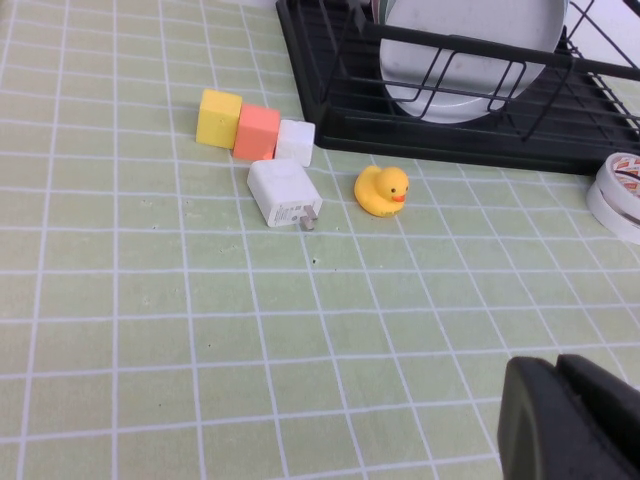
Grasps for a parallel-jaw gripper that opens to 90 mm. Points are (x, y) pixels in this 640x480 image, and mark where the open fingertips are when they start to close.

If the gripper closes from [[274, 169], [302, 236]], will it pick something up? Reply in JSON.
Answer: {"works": true}

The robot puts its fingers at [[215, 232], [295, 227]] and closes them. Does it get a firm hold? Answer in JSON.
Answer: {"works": false, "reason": "finger_hits_object"}

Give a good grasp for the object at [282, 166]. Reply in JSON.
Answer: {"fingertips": [[234, 201], [327, 201]]}

